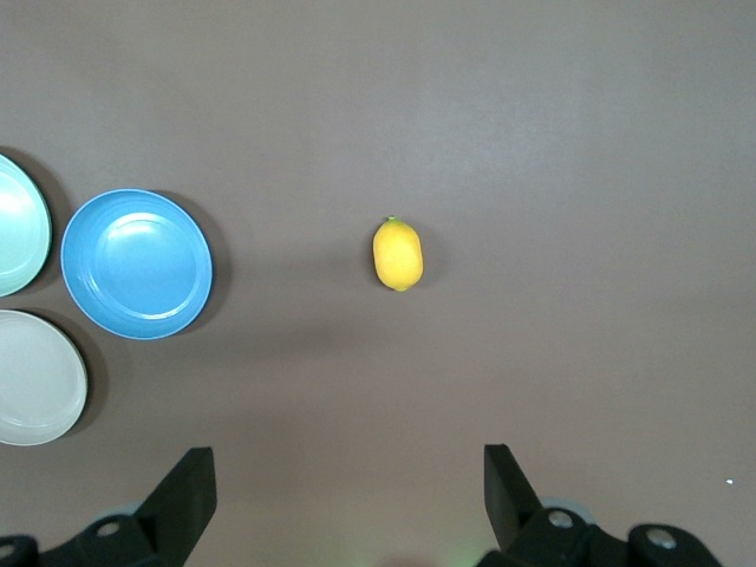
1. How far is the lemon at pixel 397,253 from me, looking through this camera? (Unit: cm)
54.4 cm
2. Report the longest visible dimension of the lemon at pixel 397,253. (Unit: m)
0.087 m
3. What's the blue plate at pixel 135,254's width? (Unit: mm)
196 mm
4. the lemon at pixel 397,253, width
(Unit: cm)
5.8 cm
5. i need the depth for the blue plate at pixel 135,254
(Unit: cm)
60.5 cm
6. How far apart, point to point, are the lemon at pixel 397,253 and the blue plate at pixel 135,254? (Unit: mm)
352 mm
